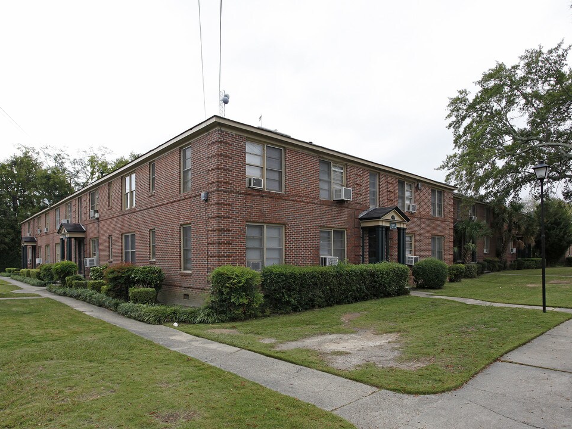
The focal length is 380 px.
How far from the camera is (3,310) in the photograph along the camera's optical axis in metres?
12.0

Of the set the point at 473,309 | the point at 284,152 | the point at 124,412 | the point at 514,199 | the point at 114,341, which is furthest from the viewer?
the point at 514,199

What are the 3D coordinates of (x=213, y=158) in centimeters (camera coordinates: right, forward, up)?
(-216, 1133, 168)

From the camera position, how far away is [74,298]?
15966 millimetres

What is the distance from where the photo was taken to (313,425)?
153 inches

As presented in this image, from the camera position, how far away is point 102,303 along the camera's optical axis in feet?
43.6

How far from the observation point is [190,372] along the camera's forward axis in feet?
18.5

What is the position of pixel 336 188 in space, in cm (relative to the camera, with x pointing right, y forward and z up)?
(196, 1484, 101)

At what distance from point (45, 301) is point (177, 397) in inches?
502

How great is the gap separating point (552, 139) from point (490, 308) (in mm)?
15608

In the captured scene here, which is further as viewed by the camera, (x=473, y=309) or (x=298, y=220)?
(x=298, y=220)

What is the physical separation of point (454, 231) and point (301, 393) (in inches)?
939

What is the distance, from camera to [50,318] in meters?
10.6

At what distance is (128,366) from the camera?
234 inches

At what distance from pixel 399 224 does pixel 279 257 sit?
6673mm

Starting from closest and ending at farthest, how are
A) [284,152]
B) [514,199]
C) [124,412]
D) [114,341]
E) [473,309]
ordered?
1. [124,412]
2. [114,341]
3. [473,309]
4. [284,152]
5. [514,199]

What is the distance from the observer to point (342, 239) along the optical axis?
15326 mm

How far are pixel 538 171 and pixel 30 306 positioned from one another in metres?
16.5

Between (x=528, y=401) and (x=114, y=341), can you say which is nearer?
(x=528, y=401)

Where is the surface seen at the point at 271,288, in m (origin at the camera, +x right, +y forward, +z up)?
(-0.42, 10.76, -2.09)

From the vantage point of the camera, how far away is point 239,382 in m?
5.18

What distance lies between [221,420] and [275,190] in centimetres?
935
